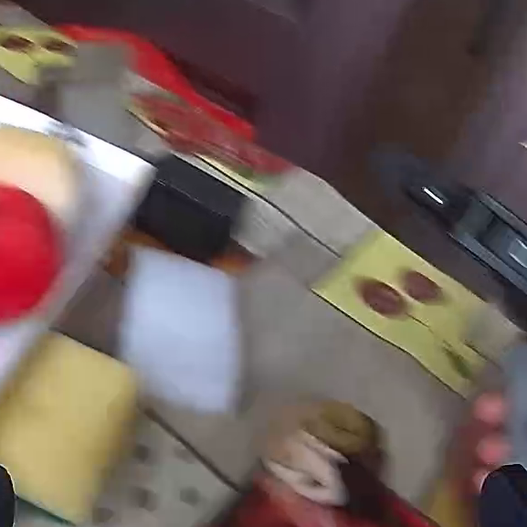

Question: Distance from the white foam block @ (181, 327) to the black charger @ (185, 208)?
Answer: 94 mm

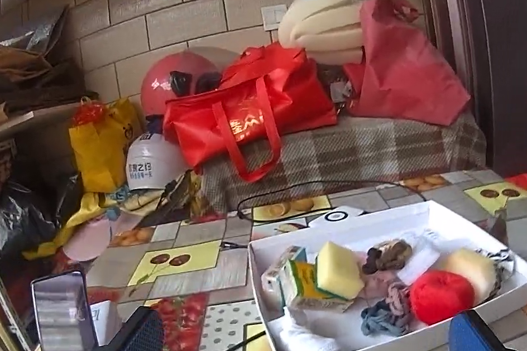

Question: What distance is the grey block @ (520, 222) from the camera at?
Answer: 421 mm

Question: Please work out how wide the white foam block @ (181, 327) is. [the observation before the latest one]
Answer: 54 mm

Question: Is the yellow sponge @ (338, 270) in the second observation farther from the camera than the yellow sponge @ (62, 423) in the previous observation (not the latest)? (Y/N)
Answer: Y

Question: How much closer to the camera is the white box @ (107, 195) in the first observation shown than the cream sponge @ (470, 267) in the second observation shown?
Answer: 46 mm

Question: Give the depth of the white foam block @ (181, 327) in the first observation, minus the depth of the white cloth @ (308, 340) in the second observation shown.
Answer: -57 mm

